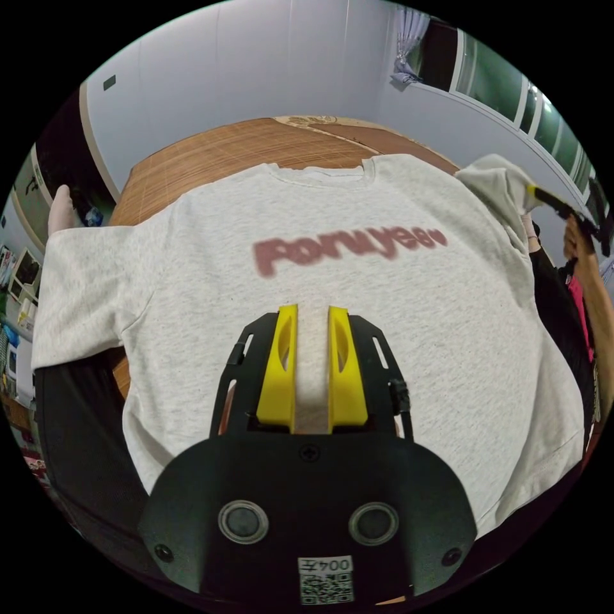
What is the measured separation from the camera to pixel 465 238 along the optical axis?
277 millimetres

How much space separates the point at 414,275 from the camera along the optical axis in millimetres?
225

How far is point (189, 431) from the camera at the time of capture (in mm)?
127

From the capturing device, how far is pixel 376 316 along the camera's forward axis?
19.6 centimetres

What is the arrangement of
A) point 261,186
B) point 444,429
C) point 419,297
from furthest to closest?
point 261,186 → point 419,297 → point 444,429

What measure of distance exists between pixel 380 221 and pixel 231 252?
241mm

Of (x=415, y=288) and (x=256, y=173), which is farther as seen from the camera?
(x=256, y=173)

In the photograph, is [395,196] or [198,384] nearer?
[198,384]

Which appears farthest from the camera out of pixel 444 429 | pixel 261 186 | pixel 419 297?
pixel 261 186

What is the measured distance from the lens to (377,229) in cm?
25.7

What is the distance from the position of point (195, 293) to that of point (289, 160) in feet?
1.380

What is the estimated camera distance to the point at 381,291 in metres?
0.210

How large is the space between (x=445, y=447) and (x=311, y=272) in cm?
26.3

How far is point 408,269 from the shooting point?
228 mm

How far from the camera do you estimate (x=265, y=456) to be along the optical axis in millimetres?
45

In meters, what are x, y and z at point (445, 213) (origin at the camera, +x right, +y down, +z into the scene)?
(0.288, -0.213, 0.286)

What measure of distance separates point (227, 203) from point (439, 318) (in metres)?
0.378

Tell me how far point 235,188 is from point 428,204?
1.334 ft

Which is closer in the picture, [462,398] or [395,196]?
[462,398]

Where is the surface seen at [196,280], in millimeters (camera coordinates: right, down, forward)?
(-140, -40, 193)

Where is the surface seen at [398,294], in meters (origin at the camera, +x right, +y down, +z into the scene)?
(0.110, -0.023, 0.210)

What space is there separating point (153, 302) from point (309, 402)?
219 millimetres

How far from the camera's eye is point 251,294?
0.196m
